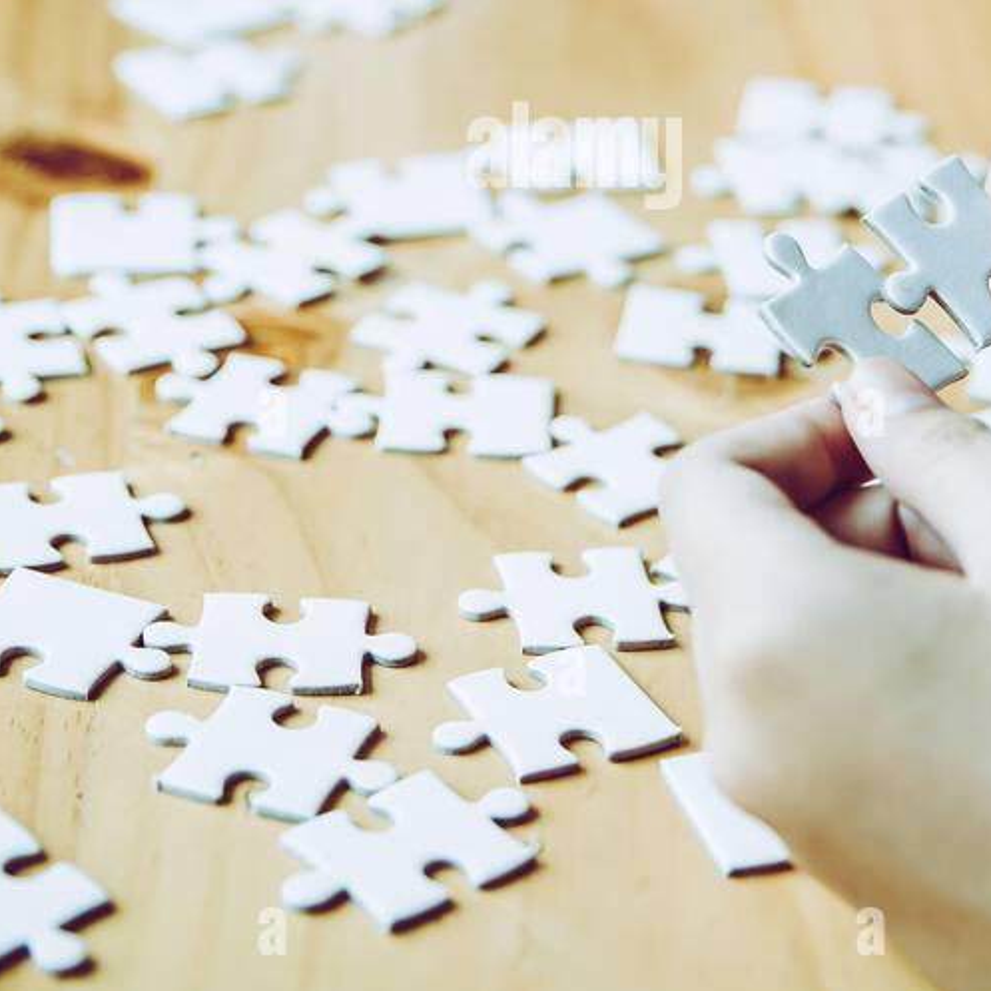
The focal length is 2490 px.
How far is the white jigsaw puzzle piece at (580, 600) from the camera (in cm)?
29.9
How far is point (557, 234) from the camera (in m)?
0.38
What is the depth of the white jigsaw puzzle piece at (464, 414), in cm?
33.1
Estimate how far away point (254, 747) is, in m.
0.27
